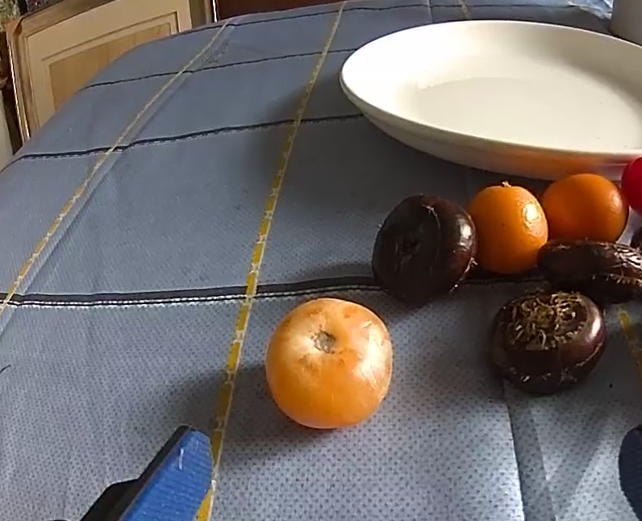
closer: pixel (98,23) or pixel (576,409): pixel (576,409)
pixel (98,23) distance from pixel (326,317) (centimeters): 130.9
less depth (pixel (326,317) vs pixel (331,23)): pixel (326,317)
farther of pixel (552,483) and pixel (47,303): pixel (47,303)
distance from camera to pixel (546,368) (centimeters): 14.5
pixel (331,23) to pixel (552,483) straight line (centimeters): 55.4
